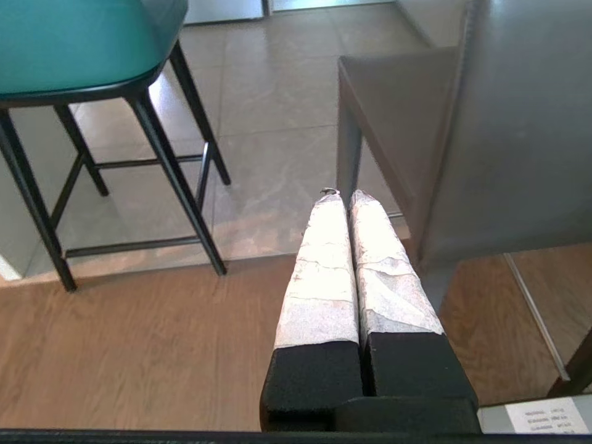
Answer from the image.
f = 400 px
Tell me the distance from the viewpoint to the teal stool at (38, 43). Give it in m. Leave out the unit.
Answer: 0.605
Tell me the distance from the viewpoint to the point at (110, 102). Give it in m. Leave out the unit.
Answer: 1.750
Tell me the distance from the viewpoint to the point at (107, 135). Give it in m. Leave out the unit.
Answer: 1.582
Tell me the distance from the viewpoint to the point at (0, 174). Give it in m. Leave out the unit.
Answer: 1.072
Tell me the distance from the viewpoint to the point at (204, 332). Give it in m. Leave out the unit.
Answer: 0.971
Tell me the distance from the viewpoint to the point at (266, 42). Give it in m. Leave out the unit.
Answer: 2.115
